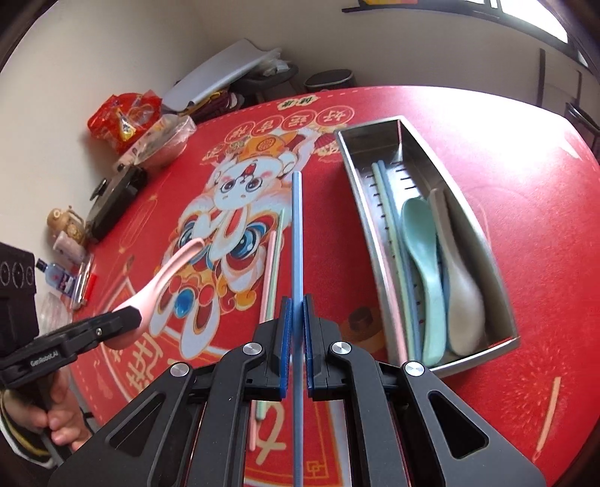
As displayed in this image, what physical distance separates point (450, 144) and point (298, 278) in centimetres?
29.0

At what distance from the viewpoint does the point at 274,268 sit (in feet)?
0.769

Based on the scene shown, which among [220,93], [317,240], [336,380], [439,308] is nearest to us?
[336,380]

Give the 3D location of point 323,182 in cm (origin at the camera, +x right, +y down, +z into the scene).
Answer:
(3.5, -8.3, 27.9)

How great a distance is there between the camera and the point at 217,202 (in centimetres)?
33.7

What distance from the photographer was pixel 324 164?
298mm

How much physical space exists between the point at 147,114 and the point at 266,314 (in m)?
0.833

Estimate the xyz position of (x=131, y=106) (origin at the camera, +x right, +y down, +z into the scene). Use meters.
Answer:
(-0.594, -0.516, 0.559)

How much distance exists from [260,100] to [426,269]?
3.642 ft

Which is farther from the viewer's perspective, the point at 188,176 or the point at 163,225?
the point at 188,176

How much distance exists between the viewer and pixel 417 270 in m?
0.180

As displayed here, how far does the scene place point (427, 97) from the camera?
31.8 centimetres

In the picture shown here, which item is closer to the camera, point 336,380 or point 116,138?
point 336,380

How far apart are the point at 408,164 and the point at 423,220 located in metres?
0.100

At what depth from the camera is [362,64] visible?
83.5 centimetres

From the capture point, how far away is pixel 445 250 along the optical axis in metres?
0.167

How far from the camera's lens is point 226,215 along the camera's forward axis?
1.024 feet

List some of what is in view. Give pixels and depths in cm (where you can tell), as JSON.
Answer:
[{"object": "tray", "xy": [504, 285]}, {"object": "blue chopstick", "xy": [297, 240], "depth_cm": 14.0}]
